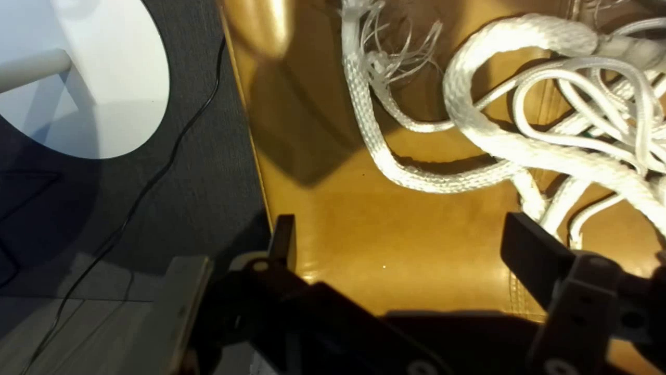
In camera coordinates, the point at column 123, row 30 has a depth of 992 mm.
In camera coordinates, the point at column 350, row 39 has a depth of 246 mm.
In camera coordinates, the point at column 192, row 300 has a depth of 97 mm.
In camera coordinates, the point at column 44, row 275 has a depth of 1481 mm.
